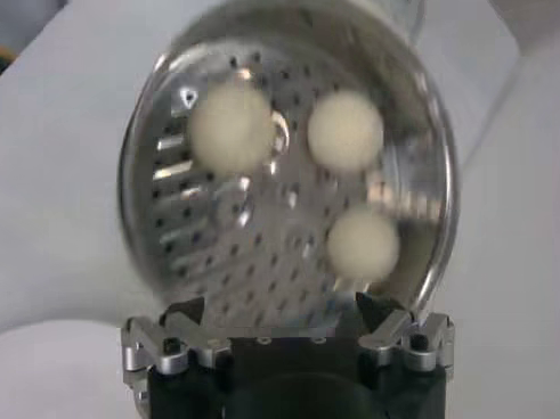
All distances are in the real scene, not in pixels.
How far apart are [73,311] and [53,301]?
0.024m

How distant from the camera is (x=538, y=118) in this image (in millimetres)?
630

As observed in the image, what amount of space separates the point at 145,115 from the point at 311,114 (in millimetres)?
155

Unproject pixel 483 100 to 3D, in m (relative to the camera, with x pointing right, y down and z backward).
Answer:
(0.368, -0.198, -0.697)

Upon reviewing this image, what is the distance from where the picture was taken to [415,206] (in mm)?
399

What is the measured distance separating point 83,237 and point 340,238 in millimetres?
283

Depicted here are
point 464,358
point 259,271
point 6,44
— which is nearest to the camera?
point 259,271

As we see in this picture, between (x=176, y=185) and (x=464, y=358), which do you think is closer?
(x=176, y=185)

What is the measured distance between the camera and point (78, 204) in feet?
1.347

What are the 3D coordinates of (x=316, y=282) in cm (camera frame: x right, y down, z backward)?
(3.6, 7.3, -37.3)

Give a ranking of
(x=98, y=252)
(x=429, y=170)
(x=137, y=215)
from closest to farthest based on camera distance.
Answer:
1. (x=137, y=215)
2. (x=429, y=170)
3. (x=98, y=252)

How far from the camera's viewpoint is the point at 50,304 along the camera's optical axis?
1.300ft

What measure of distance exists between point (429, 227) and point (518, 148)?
0.356 m

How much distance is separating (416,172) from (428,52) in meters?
0.347

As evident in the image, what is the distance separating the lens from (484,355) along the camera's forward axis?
0.463 meters

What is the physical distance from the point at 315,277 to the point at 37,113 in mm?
344

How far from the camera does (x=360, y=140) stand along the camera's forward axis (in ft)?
1.142

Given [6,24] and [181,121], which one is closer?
[181,121]

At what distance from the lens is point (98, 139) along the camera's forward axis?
42.1 cm

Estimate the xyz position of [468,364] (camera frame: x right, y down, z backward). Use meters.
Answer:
(0.233, 0.193, -0.469)

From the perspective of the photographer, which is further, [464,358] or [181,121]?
[464,358]

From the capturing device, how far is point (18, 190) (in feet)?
1.267

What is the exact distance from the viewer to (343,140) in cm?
34.7
